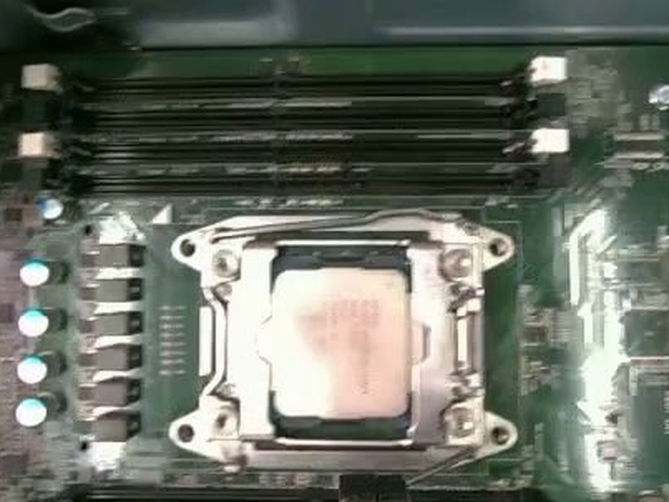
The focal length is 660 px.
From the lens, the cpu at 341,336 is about 19.2 centimeters away.
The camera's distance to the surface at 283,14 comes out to 18.9 centimeters.
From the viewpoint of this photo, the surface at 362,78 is 20.2 centimeters away.
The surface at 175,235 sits 20.3 centimeters from the camera.
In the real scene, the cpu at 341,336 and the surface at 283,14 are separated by 9.5 centimeters, point to point.
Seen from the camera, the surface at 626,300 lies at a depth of 19.8 centimeters.
